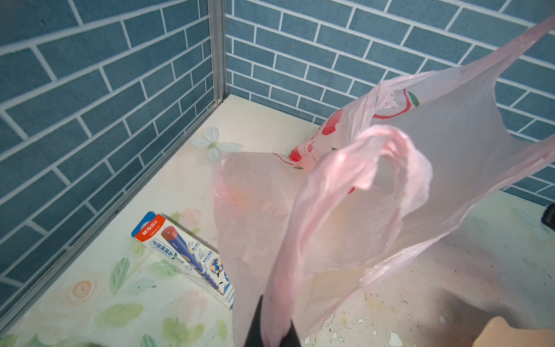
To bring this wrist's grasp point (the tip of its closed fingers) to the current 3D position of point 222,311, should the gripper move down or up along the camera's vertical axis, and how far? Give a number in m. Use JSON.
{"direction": "down", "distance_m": 0.115}

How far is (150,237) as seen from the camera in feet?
0.996

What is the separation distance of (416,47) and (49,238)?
75.3cm

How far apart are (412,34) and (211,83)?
511 millimetres

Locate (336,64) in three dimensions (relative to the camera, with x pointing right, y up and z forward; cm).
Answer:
(16.5, 28.6, 49.0)

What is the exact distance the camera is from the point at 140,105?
0.380m

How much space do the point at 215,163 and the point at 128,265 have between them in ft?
0.757

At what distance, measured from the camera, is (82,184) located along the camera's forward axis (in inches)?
12.76

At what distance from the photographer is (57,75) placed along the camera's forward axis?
24.5 centimetres

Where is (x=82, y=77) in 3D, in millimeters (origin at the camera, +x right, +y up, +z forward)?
(-263, 143, 272)

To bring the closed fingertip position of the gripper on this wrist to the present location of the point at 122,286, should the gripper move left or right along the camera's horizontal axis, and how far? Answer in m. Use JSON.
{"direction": "left", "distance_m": 0.210}

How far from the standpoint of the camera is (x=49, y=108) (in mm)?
250

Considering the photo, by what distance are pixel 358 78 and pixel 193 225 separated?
0.507 meters

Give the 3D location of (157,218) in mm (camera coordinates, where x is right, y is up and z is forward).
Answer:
(-188, -50, 323)

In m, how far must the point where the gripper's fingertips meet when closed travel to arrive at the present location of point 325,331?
0.248

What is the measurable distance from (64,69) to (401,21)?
1.899 feet

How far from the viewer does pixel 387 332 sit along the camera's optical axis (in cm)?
29.3

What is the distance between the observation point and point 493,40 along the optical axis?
0.377 metres

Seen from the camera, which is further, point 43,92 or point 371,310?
point 371,310

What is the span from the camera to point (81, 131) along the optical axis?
0.970ft

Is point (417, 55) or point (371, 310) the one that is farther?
point (417, 55)

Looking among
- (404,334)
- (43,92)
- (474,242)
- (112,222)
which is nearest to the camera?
(43,92)

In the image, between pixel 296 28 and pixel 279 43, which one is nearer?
pixel 296 28

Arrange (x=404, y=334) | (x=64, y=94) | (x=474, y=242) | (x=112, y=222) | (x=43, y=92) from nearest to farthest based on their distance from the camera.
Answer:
(x=43, y=92)
(x=64, y=94)
(x=404, y=334)
(x=112, y=222)
(x=474, y=242)

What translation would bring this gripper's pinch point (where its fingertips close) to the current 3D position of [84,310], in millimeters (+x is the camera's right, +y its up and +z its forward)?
(-243, -100, 157)

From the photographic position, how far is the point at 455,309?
13.08 inches

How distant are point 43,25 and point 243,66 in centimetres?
42.2
